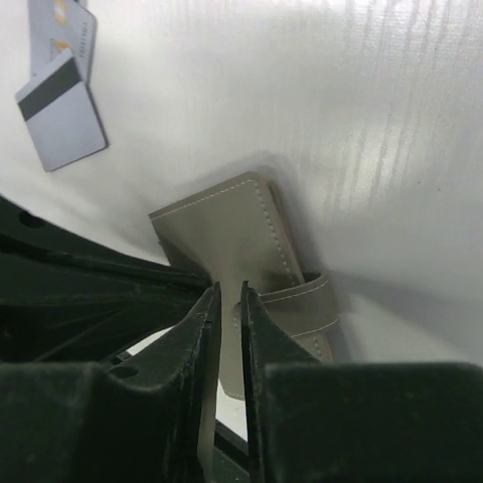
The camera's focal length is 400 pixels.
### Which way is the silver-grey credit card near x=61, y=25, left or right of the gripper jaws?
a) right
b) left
b)

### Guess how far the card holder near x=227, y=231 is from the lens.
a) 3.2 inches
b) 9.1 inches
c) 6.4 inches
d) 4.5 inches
c)

